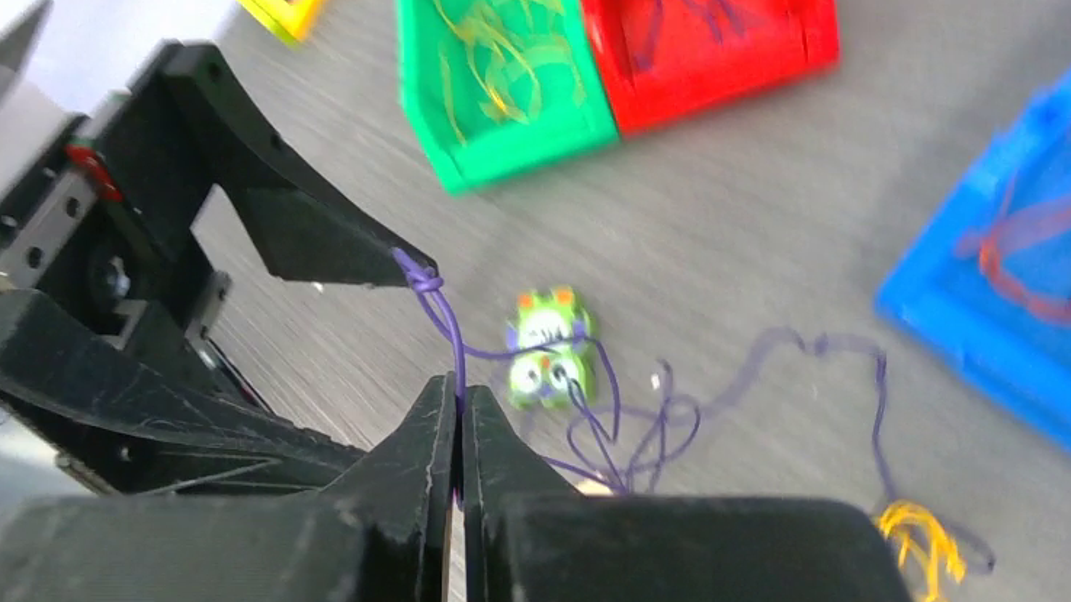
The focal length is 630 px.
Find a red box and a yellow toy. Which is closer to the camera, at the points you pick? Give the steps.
Red box: at (709, 13), depth ~ 39.9 cm
Yellow toy: at (285, 16), depth ~ 58.2 cm
Depths: 39.9 < 58.2
Closer: red box
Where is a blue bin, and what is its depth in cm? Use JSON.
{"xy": [1017, 354], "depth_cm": 24.5}
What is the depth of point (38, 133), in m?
0.175
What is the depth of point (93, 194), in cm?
18.9
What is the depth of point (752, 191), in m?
0.363
